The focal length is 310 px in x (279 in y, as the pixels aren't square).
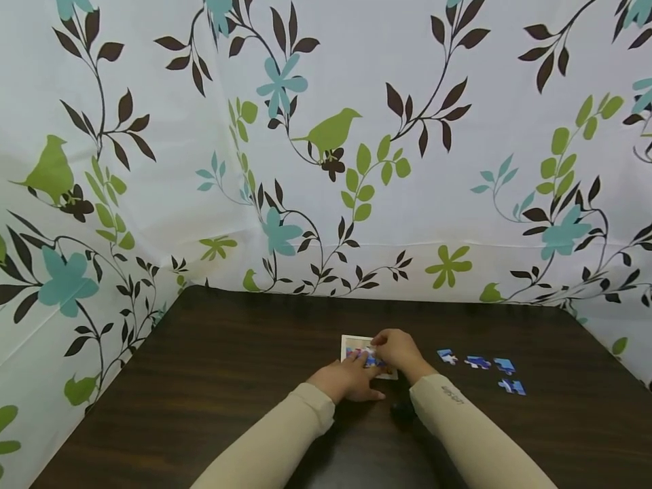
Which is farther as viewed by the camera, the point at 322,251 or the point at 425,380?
the point at 322,251

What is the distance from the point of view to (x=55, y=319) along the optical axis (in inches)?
16.09

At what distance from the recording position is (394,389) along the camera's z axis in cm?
60.0

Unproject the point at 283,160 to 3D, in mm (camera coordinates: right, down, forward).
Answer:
(-75, -162, 538)

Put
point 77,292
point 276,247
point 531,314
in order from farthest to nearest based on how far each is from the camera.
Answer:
1. point 531,314
2. point 276,247
3. point 77,292

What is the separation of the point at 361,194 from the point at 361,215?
5.0cm

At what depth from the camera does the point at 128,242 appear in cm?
49.9

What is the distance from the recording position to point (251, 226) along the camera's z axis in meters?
0.715

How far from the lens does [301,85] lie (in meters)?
0.481

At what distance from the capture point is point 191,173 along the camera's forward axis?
0.561m

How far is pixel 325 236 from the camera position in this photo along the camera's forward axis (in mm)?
634

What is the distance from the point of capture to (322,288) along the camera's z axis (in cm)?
75.9

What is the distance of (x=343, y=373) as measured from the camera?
1.607 feet

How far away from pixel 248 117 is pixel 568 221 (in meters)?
0.642

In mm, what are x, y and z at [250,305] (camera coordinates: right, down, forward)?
(-204, 182, 826)

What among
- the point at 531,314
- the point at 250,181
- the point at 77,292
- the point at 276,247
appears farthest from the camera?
the point at 531,314

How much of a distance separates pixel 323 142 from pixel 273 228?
20.7 cm

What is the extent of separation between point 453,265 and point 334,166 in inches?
14.55

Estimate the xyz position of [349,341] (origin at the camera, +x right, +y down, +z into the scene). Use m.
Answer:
(0.052, 0.238, 0.697)

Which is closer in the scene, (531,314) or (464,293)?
(464,293)

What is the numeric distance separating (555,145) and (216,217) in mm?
629

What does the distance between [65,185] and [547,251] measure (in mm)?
845
